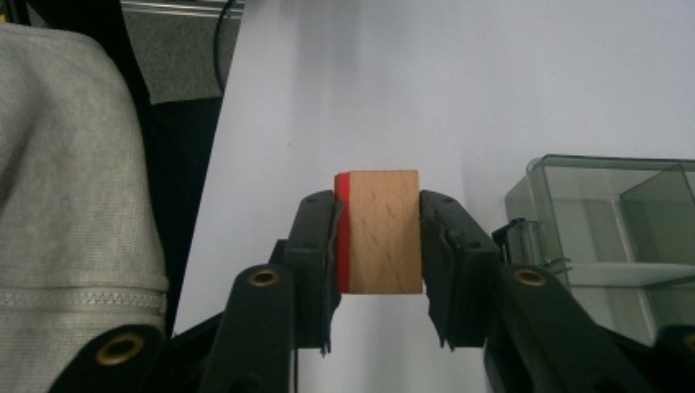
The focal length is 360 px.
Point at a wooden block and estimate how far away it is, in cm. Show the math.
Position in the image: (377, 243)
Endpoints: (377, 170), (379, 291)
Span in pixels = √((379 − 377)² + (291 − 170)²) = 121 px
Real span ≈ 2.9 cm
Depth = focal length × real span ÷ span in pixels = 360 × 2.9 ÷ 121 = 8.6 cm
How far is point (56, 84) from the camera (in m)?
0.218
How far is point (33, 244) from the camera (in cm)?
17.4
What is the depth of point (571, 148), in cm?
20.9
